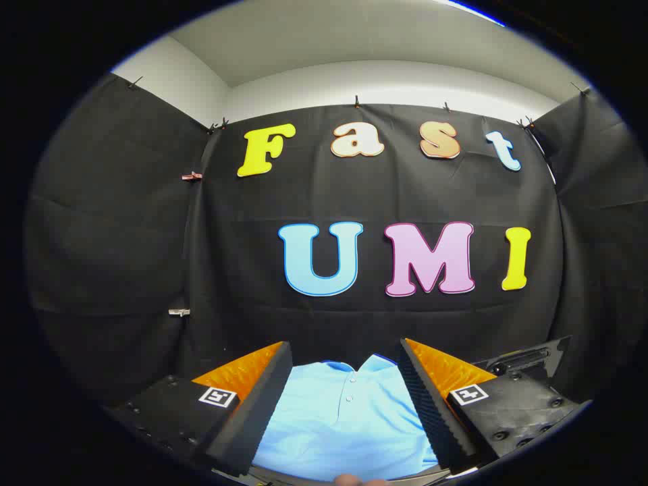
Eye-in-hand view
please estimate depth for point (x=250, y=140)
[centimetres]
94.7 centimetres.
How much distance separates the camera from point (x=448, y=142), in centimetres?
79.8 centimetres.
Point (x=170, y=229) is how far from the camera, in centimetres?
79.0 centimetres.
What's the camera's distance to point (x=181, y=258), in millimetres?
834 millimetres.
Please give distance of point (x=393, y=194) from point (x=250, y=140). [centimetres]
74.8 centimetres.
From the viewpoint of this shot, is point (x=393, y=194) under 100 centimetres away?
Yes.
